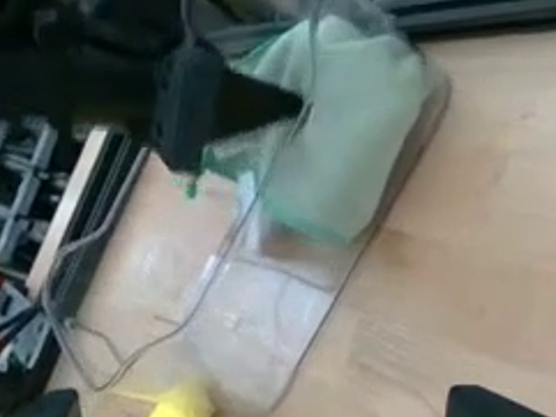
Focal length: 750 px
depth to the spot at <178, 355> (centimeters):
54
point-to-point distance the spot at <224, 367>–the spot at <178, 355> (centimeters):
7
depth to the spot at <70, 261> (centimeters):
74
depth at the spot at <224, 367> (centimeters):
49
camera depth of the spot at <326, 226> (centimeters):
44
